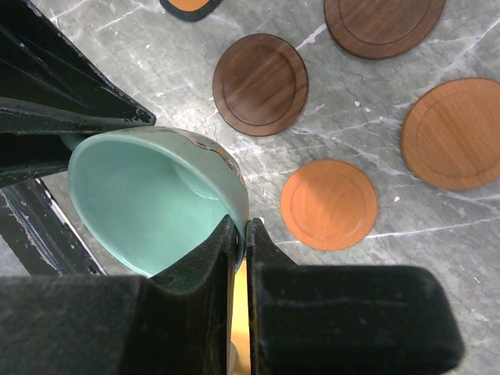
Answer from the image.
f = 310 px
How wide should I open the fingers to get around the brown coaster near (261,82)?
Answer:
around 0.089 m
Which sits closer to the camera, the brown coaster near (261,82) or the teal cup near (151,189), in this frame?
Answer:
the teal cup
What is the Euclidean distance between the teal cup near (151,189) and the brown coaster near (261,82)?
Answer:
around 0.149 m
